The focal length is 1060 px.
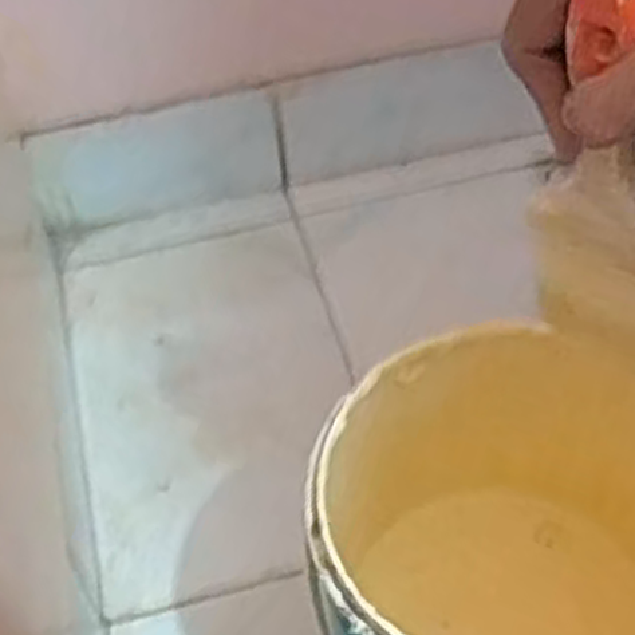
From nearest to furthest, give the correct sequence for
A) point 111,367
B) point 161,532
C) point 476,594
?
point 476,594 → point 161,532 → point 111,367

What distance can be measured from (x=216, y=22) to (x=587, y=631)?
475 millimetres

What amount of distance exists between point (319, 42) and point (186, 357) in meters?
0.25

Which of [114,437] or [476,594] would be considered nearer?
[476,594]

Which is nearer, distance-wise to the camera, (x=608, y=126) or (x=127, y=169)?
(x=608, y=126)

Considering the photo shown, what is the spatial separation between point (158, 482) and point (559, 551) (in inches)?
10.17

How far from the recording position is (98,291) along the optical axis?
0.80 metres

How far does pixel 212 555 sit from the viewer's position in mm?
652

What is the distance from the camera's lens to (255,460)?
2.293ft

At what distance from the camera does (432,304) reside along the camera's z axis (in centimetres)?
76.2

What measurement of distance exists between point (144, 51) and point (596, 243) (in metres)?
0.45

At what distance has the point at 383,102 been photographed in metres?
0.87

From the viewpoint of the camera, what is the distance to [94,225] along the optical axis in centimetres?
84.1

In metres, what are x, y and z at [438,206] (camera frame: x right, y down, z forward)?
(0.093, -0.085, 0.816)

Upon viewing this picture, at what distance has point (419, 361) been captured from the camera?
50.6 cm

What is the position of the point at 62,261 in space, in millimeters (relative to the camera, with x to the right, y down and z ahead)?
(-198, -43, 837)

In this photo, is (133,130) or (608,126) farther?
(133,130)

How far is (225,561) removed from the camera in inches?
25.48

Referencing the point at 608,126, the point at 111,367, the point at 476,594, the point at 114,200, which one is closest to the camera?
the point at 608,126

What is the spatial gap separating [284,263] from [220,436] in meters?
0.17

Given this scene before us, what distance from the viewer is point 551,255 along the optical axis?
0.42m

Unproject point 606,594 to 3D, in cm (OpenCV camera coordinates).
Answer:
(16.6, 15.9, 59.6)

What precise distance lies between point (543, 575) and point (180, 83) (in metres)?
0.43
